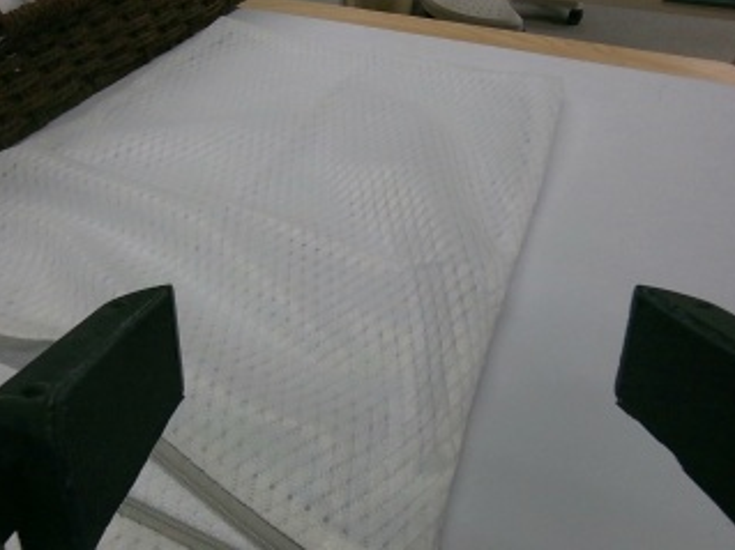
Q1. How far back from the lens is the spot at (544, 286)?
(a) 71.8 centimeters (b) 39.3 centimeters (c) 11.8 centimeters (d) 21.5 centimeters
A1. (d) 21.5 centimeters

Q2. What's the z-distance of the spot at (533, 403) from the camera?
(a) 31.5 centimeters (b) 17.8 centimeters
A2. (b) 17.8 centimeters

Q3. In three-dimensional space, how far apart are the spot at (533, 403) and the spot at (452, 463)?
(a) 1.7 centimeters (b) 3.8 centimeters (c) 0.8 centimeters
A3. (b) 3.8 centimeters

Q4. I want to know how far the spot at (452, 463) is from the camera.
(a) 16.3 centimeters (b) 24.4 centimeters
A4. (a) 16.3 centimeters

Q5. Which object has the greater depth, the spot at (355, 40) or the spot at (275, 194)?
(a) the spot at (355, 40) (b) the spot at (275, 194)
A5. (a) the spot at (355, 40)

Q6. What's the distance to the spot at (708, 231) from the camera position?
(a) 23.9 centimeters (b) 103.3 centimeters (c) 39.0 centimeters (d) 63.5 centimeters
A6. (a) 23.9 centimeters

